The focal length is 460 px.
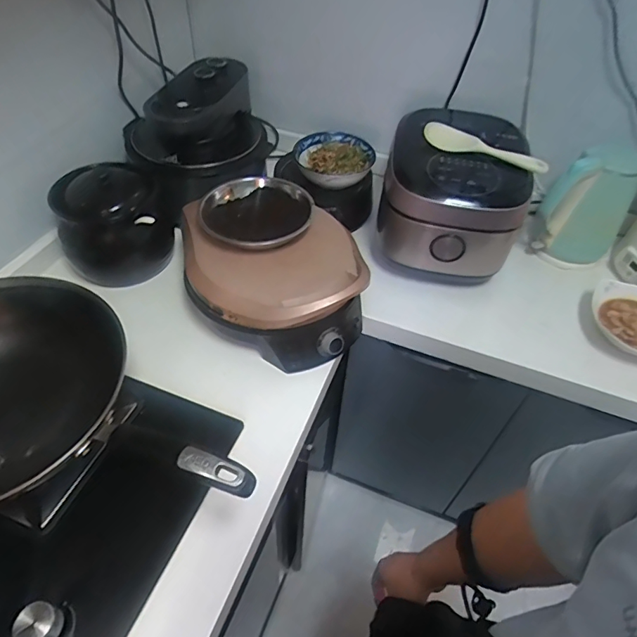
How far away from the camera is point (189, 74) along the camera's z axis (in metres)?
0.901

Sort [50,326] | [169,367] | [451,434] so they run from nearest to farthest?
[50,326]
[169,367]
[451,434]

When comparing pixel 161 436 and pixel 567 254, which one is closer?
pixel 161 436

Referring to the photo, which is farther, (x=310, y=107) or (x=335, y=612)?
(x=310, y=107)

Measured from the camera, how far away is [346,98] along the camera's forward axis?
4.047ft

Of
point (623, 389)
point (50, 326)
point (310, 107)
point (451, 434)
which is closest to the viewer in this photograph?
point (50, 326)

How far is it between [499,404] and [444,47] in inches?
28.25

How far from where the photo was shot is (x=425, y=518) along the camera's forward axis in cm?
137.4

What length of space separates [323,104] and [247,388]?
0.919m

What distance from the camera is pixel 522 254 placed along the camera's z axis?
955 millimetres

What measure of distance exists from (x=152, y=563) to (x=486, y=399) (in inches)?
25.95

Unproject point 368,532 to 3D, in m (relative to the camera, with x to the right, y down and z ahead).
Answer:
(0.149, 0.645, 1.393)

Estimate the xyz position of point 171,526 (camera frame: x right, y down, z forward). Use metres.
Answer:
(-0.195, 0.277, 0.616)

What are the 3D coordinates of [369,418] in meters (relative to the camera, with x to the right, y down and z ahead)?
(0.135, 0.265, 1.226)

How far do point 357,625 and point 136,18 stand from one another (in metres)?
1.454

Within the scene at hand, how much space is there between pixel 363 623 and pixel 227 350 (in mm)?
876

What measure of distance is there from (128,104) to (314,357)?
0.647 metres

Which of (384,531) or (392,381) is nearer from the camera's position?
(392,381)

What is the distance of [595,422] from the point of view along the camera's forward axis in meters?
0.849

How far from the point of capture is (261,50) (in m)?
1.340

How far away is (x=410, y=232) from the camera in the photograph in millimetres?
923

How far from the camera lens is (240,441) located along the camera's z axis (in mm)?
666

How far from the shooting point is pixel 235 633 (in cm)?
114.3
